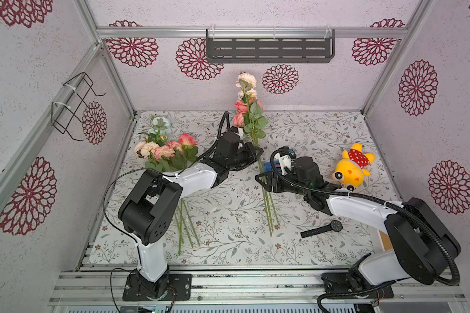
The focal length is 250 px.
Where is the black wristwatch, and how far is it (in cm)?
(336, 225), 87.3 cm
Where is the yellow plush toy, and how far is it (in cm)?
(350, 171), 93.3 cm
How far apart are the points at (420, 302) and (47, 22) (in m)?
1.38
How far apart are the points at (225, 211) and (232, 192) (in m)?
0.08
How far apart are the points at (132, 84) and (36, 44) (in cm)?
47.0
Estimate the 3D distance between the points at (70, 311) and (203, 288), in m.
0.39
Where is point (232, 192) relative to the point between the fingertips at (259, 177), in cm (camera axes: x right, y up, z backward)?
-9.9, -7.7, -9.5
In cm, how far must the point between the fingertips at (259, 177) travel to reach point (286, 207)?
17.0
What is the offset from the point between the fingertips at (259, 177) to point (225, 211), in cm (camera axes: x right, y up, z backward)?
-12.3, -13.5, -4.8
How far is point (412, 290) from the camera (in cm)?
75.6
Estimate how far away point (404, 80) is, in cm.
101.3
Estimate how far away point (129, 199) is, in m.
0.51
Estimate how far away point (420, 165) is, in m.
0.93
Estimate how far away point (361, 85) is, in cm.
117.3
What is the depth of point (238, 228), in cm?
87.3
